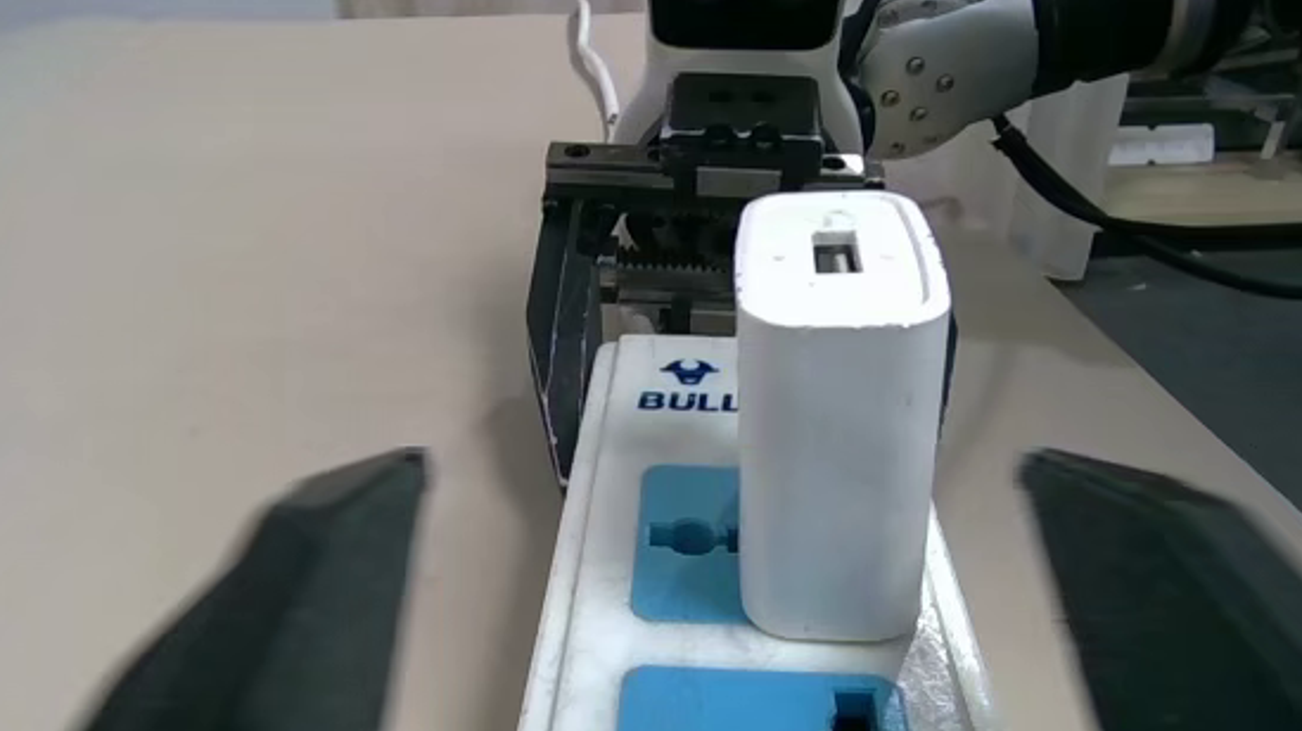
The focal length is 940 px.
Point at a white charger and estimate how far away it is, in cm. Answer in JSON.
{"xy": [840, 285], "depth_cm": 10.2}
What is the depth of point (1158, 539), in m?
0.078
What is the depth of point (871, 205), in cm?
11.8
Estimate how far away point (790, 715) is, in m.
0.105
